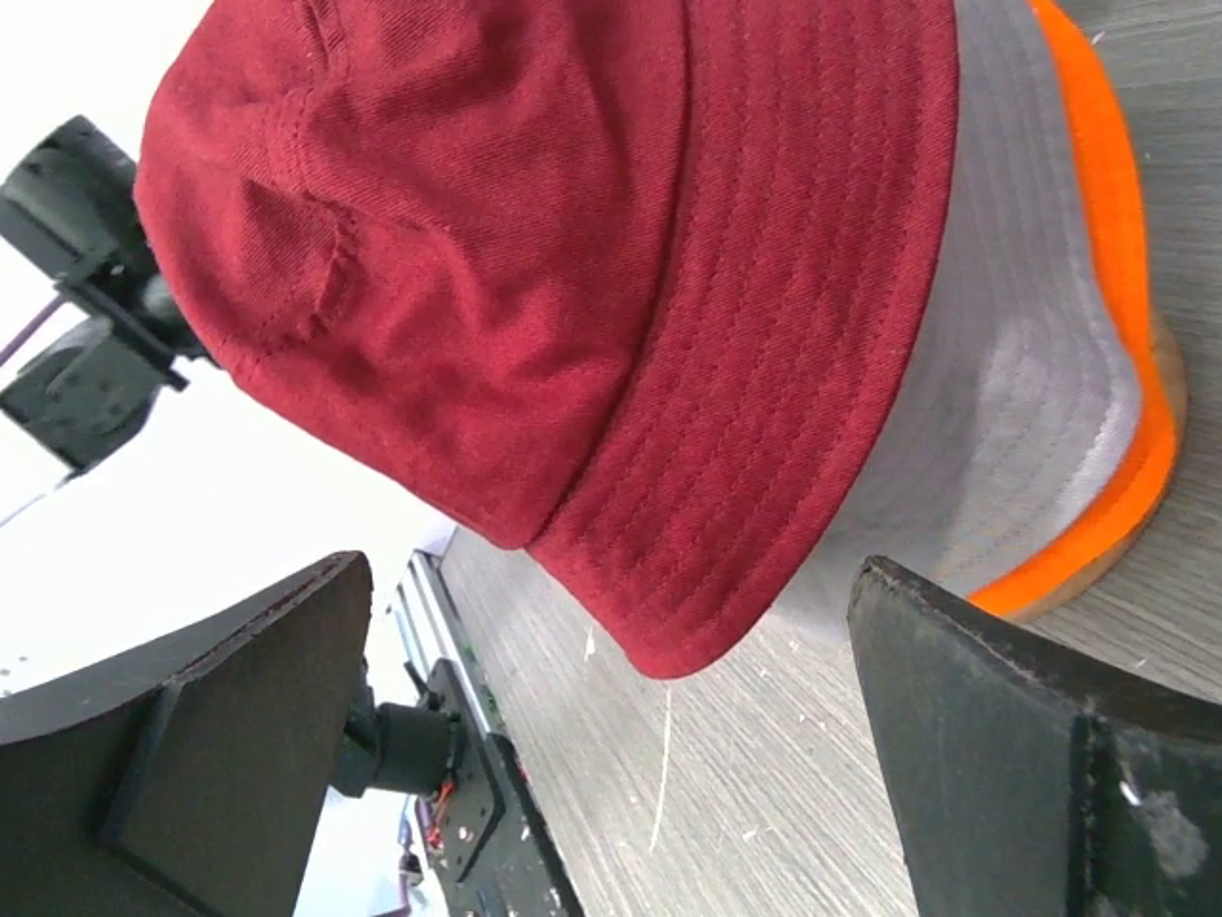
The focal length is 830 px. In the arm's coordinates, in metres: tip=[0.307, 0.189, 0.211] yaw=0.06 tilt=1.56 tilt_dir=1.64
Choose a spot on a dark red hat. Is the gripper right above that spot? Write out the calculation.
Dark red hat: pixel (543, 224)
Where the gripper would land: (1149, 781)
Offset right in the image ~ 0.013 m (as if seen from straight overhead; perspective puts the point's pixel left of the landing spot)
Offset up in the image ~ 0.068 m
Image right, in the arm's axes = (cos(yaw), sin(yaw)) = (cos(0.06), sin(0.06)) = (0.998, 0.060)
Image up, in the arm's axes = (-sin(yaw), cos(yaw)) = (-0.060, 0.998)
Move = offset right * image right + offset up * image up = 0.013 * (0.998, 0.060) + 0.068 * (-0.060, 0.998) = (0.009, 0.069) m
Goal = tip + move = (0.307, 0.189) + (0.009, 0.069) = (0.316, 0.258) m
Length of the move = sqrt(0.009**2 + 0.069**2) = 0.070 m
Lined up (within 0.02 m)? 0.070 >= 0.02, so no
